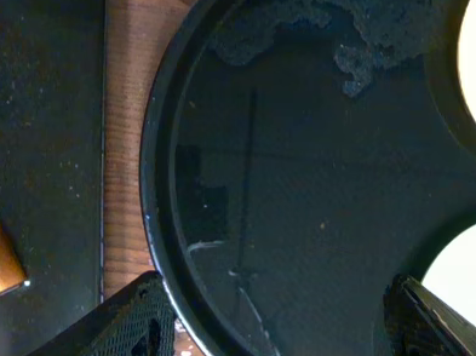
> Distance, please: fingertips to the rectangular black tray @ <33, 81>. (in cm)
21.1
